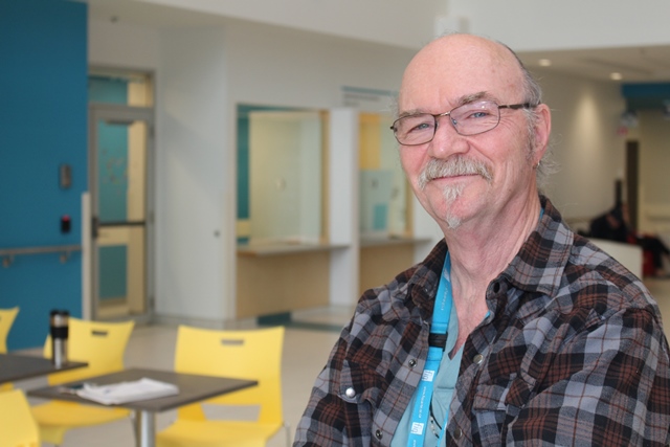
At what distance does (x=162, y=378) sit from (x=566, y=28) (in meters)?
9.01

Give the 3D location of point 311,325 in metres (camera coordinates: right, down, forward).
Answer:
(-0.27, 1.16, 11.18)

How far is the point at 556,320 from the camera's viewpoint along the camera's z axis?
131 centimetres

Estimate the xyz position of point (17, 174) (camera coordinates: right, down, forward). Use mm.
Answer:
(-2886, -447, 8891)

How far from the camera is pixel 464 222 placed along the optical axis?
4.75 feet

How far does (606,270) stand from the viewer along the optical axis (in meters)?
1.33

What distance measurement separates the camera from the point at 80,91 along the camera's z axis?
938 cm

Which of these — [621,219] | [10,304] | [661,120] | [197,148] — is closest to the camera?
[10,304]

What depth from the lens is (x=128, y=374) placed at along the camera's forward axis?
4.55 m

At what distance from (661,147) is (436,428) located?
2211 centimetres

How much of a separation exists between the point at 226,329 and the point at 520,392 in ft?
31.5

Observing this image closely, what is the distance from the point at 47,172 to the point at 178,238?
2.12 meters

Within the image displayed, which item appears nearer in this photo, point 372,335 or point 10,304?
point 372,335

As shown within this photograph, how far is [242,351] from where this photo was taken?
4848mm

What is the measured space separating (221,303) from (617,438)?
957 cm

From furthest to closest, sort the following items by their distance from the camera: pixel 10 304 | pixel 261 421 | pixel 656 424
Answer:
pixel 10 304 → pixel 261 421 → pixel 656 424

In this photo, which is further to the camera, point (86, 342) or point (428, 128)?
point (86, 342)

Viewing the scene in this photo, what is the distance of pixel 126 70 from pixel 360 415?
9.56 metres

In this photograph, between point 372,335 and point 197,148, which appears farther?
point 197,148

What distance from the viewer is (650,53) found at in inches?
513

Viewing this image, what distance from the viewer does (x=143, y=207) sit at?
10945 millimetres

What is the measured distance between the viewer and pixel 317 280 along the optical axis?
1218 cm

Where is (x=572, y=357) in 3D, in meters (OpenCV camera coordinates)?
(0.30, 0.17, 1.26)
